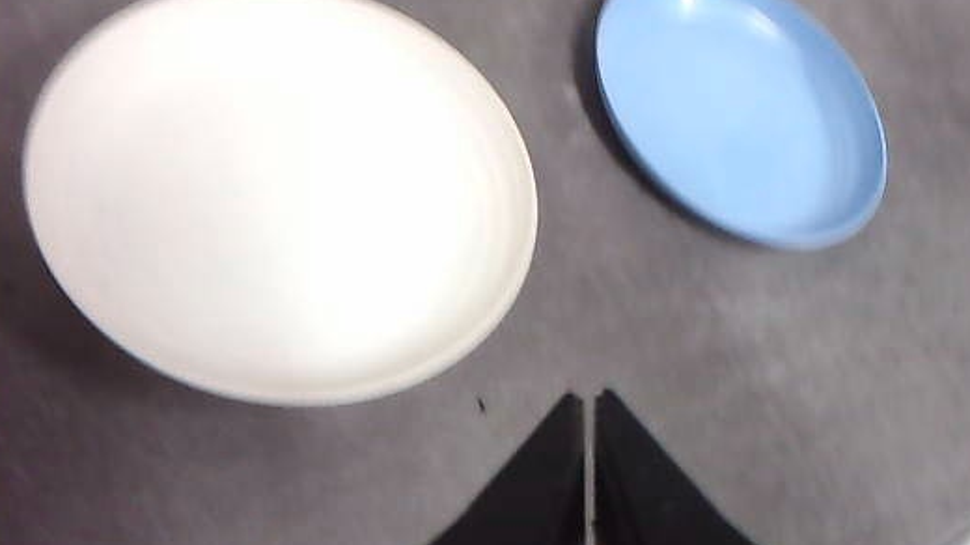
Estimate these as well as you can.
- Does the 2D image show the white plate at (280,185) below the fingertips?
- No.
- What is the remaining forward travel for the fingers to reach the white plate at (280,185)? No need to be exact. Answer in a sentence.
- Depth-wise, along the approach, the white plate at (280,185) lies in front of the fingers by 25 centimeters.
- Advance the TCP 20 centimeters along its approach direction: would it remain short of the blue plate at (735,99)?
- Yes.
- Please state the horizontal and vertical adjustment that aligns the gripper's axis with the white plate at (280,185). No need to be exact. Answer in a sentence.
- The sideways and vertical offset from the gripper's axis to the white plate at (280,185) is 14 centimeters to the left and 5 centimeters down.
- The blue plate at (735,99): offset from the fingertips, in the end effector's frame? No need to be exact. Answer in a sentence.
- The TCP reaches the blue plate at (735,99) after a tool-frame translation of 9 centimeters to the right, 5 centimeters down and 41 centimeters forward.
